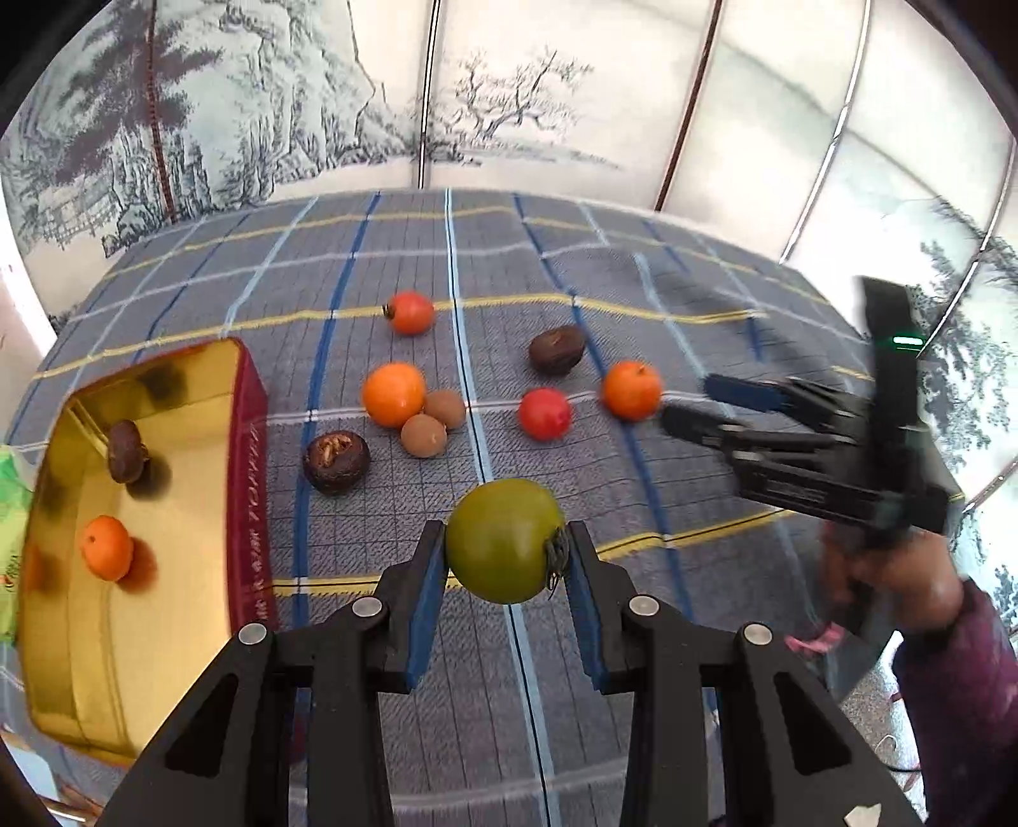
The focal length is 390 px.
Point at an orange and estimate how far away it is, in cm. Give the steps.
Pixel: (394, 392)
Opposite edges: (368, 415), (420, 371)
Apparent size = √((420 - 368)² + (415 - 371)²) = 68 px
True size ≈ 4.0 cm
Distance from the camera = focal length × true size / apparent size = 390 × 4.0 / 68 = 22.9 cm
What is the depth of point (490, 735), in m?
0.137
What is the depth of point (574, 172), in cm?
62.6
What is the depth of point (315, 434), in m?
0.221
